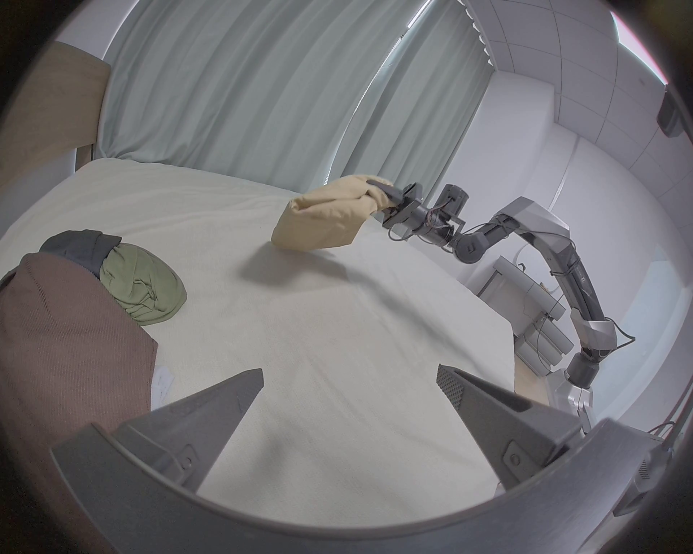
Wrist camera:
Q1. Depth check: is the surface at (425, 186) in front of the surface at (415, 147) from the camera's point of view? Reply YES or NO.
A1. NO

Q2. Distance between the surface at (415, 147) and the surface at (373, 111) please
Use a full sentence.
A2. The segment joining the surface at (415, 147) and the surface at (373, 111) has a length of 611 millimetres.

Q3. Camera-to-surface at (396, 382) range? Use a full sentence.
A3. From where the picture was taken, the surface at (396, 382) is about 261 millimetres away.

